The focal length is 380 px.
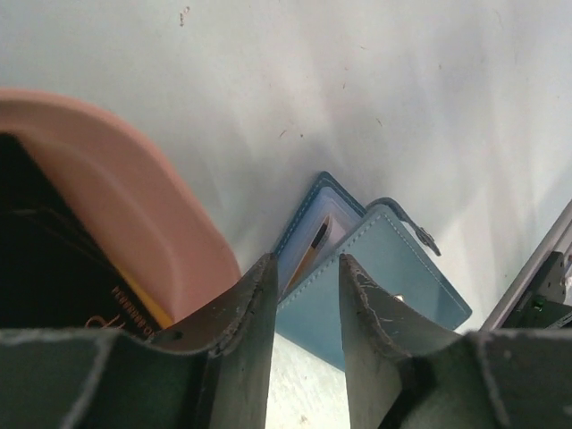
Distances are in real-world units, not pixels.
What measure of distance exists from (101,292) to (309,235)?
0.096 meters

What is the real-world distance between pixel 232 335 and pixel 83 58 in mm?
106

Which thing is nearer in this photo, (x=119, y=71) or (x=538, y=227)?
(x=119, y=71)

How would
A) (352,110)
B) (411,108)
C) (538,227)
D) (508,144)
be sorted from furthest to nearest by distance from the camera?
(538,227) > (508,144) > (411,108) > (352,110)

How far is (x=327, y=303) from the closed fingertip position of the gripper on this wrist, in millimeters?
36

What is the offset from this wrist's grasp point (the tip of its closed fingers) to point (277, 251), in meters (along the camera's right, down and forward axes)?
(-0.012, -0.001, 0.031)

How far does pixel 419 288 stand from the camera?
19.0cm

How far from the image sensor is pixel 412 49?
230 millimetres

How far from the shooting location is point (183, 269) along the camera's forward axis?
5.67 inches

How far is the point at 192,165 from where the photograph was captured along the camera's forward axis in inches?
6.01

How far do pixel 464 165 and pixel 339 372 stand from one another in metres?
0.177

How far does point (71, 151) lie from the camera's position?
0.120 meters

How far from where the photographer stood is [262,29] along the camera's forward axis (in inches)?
6.54

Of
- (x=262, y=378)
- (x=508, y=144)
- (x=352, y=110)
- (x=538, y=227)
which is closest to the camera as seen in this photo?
(x=262, y=378)

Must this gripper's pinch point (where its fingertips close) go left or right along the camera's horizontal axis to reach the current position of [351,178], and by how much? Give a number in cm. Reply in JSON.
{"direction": "right", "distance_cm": 2.7}

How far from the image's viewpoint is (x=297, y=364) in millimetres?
194

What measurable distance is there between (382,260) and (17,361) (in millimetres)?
159

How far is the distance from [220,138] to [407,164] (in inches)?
5.09

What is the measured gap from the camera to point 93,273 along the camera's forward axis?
0.127 m

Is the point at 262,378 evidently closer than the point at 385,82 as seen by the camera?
Yes

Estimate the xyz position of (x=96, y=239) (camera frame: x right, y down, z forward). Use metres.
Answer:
(-0.062, 0.008, 0.129)

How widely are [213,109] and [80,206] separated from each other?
0.201ft

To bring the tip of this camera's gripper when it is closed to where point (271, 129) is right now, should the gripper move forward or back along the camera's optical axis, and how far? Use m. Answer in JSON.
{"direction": "forward", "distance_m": 0.024}

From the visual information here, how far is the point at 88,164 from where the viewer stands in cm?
12.3

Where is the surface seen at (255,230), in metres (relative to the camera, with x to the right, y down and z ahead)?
(-0.013, 0.007, 0.173)

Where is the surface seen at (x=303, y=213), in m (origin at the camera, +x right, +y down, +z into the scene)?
(0.009, -0.001, 0.187)

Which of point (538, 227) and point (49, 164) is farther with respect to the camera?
point (538, 227)
